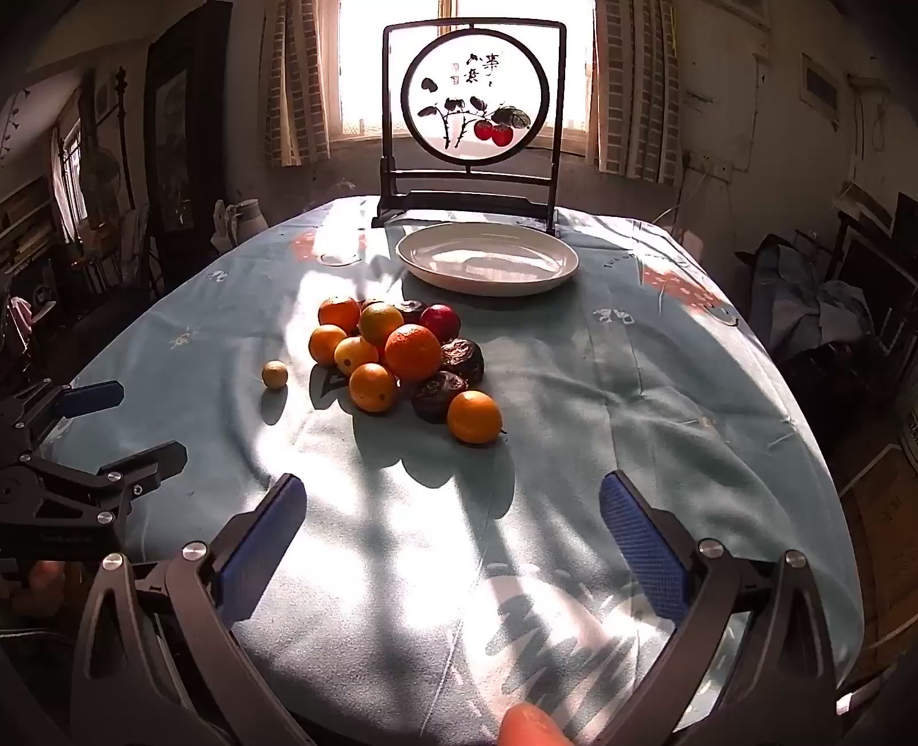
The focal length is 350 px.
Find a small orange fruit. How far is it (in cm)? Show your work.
Position in the image: (371, 384)
Edges: (372, 362), (372, 412)
Apparent size = 412 − 362 = 50 px
Actual size ≈ 3.7 cm
Depth = focal length × actual size / apparent size = 350 × 3.7 / 50 = 25.9 cm
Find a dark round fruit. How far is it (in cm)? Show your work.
Position in the image: (435, 395)
Edges: (421, 418), (452, 373)
Apparent size = √((452 − 421)² + (418 − 373)²) = 55 px
Actual size ≈ 4.2 cm
Depth = focal length × actual size / apparent size = 350 × 4.2 / 55 = 26.7 cm
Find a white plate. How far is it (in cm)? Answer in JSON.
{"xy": [463, 257], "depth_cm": 50.8}
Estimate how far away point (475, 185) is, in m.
1.157
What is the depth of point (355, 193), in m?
1.257
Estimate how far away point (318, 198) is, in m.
1.298
